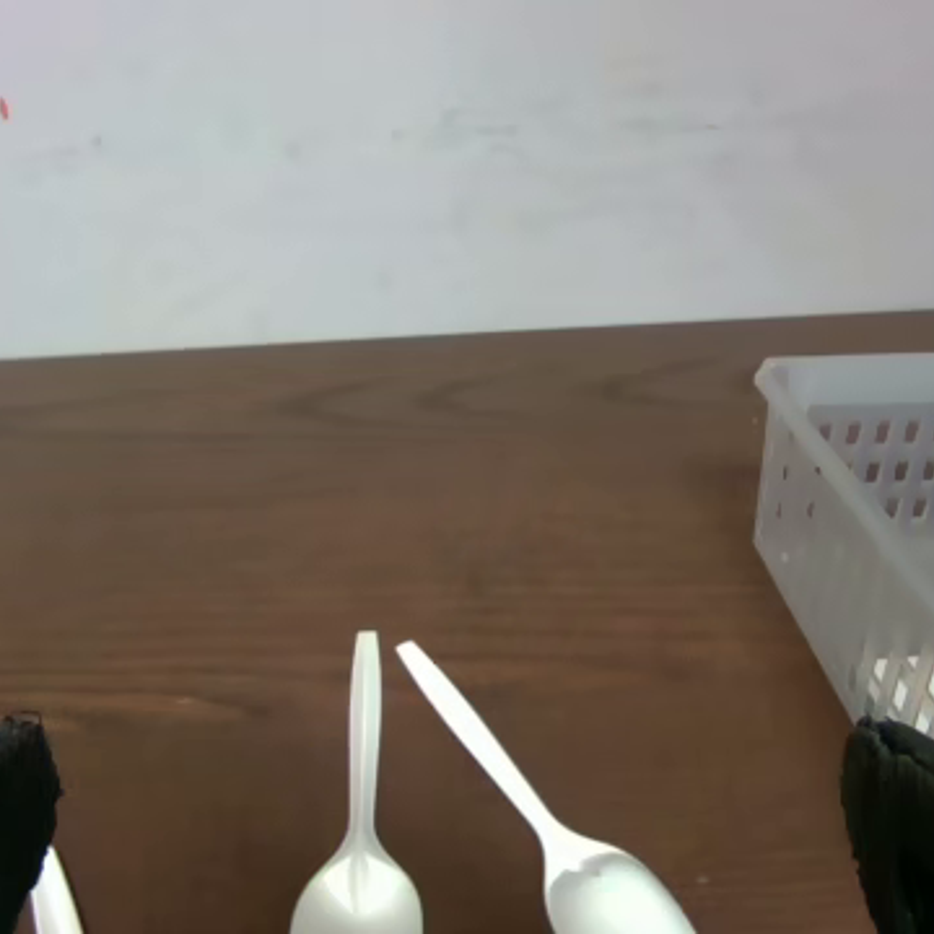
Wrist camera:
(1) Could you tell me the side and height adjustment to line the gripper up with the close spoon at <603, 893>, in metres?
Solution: Right by 0.048 metres, down by 0.149 metres
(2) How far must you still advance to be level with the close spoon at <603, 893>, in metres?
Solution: 0.096 metres
